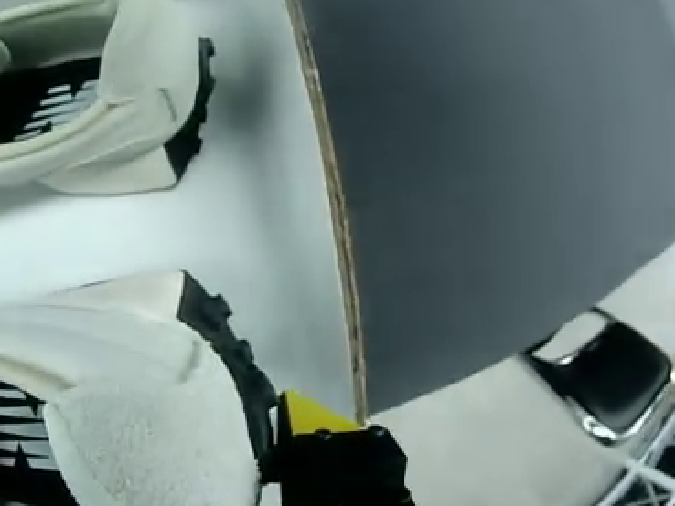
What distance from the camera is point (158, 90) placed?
0.385 feet

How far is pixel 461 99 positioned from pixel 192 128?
207mm

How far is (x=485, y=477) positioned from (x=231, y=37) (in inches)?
76.86

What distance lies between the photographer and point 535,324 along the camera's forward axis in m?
0.332

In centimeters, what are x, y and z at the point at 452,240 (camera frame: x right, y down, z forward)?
(8.7, -0.9, 28.2)

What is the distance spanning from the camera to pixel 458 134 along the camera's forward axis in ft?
0.918

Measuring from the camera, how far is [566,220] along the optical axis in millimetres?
342

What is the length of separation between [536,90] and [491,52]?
0.066 metres

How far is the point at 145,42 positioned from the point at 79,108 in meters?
0.081

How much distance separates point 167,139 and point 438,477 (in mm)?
1675

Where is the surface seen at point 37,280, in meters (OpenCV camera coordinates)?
(-0.170, 0.017, 0.173)

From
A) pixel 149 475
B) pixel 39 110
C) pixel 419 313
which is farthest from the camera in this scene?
pixel 419 313

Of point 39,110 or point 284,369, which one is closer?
point 39,110

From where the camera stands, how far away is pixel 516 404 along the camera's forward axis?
153.4cm

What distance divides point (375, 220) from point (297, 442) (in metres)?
0.186

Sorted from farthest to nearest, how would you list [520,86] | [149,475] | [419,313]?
1. [520,86]
2. [419,313]
3. [149,475]

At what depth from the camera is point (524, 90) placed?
0.312 metres

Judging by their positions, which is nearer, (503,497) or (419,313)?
(419,313)

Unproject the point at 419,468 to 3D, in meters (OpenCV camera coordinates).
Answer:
(0.368, 0.847, 1.353)

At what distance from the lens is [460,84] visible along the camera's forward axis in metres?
0.280

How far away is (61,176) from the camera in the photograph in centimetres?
16.4

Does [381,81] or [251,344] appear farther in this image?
[381,81]

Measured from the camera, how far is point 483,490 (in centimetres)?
153.8
